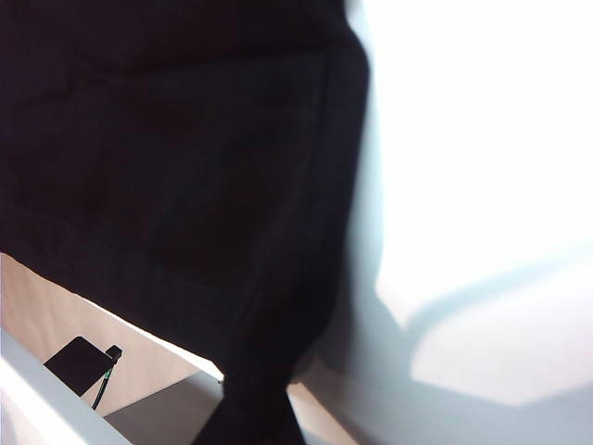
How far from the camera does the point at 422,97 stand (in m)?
0.082

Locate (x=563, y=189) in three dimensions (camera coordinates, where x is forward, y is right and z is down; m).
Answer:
(0.070, 0.044, -0.005)

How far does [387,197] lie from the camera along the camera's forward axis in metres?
0.092

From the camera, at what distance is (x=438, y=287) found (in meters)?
0.089

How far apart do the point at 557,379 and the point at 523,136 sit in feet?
0.149

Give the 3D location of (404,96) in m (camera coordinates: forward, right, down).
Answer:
(0.084, 0.020, -0.025)

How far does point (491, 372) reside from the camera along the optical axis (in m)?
0.087

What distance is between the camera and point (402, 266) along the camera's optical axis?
0.309ft

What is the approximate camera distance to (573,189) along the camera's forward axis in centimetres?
7.0

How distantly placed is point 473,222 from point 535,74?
2.7cm

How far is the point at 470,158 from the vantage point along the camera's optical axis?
3.11 inches

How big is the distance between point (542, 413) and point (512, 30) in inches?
2.78

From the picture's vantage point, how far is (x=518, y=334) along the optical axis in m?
0.081

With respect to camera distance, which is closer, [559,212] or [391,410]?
[559,212]

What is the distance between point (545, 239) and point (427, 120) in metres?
0.030

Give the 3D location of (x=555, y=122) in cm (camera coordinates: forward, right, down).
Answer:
(6.9, 4.1, -1.6)

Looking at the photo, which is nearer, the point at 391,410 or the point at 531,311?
the point at 531,311

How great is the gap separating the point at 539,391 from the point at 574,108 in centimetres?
5.3

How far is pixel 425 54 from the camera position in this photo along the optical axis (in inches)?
3.13
